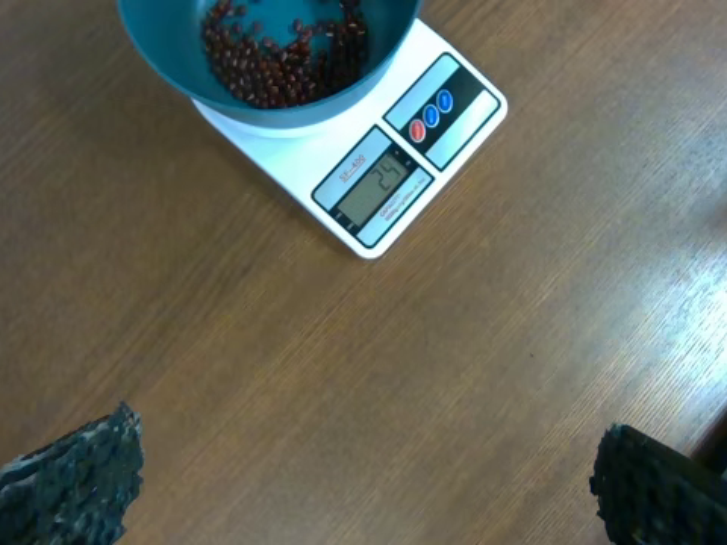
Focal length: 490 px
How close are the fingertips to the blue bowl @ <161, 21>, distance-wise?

29.6 centimetres

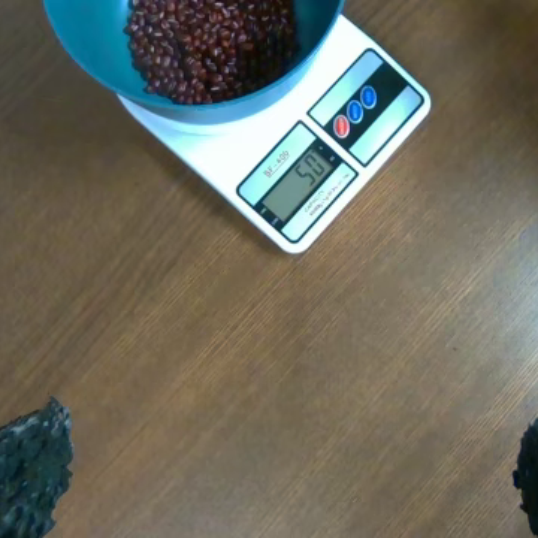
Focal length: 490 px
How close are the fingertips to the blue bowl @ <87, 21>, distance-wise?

29.2 centimetres

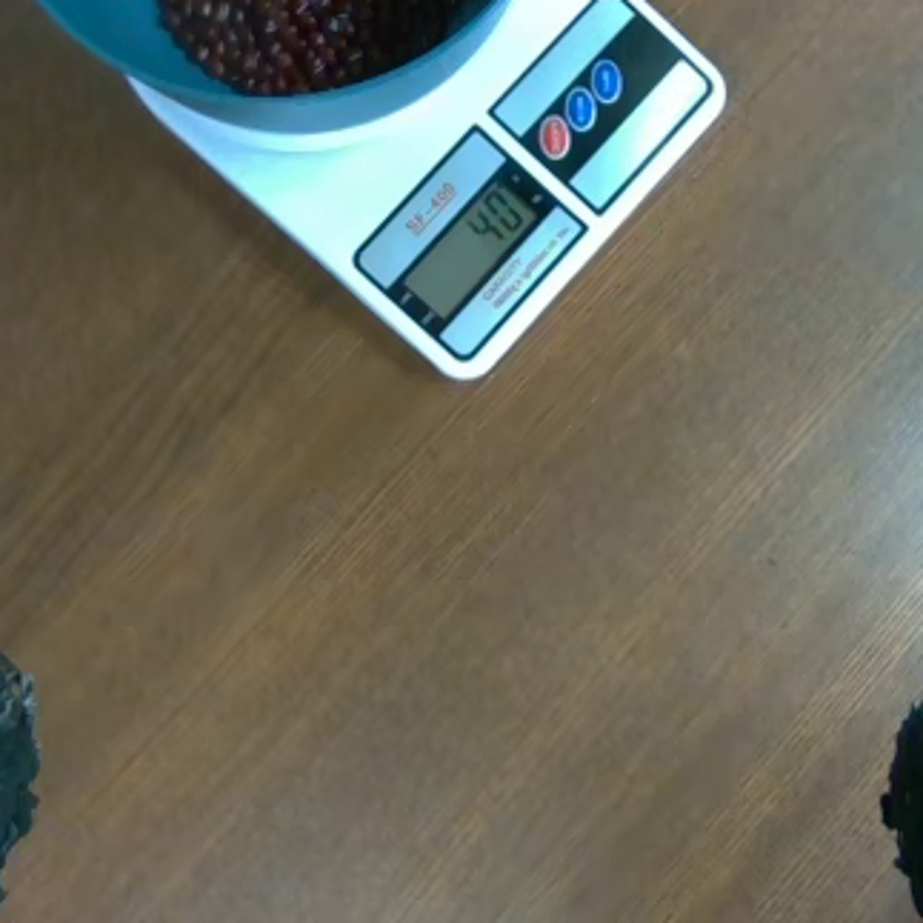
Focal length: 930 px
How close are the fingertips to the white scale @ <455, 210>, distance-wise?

26.0 centimetres

